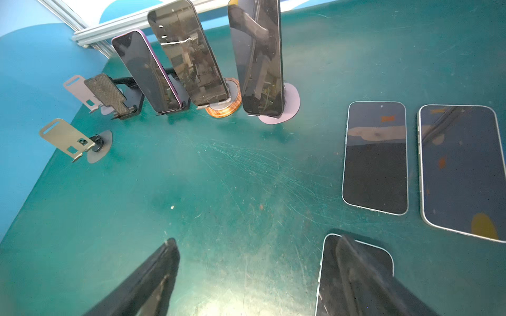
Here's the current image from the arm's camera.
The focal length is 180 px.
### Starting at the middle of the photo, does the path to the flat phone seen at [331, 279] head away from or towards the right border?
towards

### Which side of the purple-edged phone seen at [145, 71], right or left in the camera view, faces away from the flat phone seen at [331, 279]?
left

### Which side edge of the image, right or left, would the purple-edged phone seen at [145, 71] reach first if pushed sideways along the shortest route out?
left

